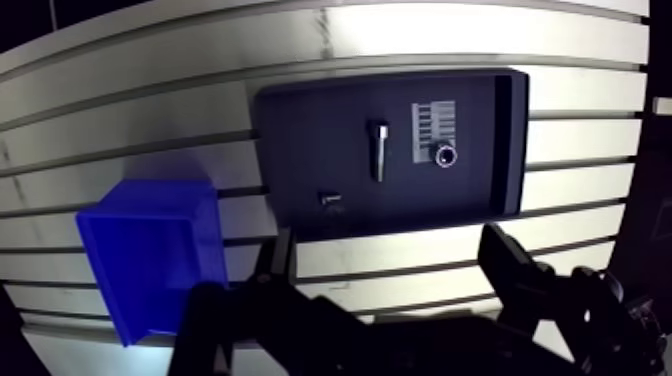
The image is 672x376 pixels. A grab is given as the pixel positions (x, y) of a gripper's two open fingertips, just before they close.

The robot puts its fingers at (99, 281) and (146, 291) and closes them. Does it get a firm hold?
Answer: Yes

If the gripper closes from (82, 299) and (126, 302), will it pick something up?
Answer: No

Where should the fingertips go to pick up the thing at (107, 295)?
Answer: [[135, 168], [136, 226]]

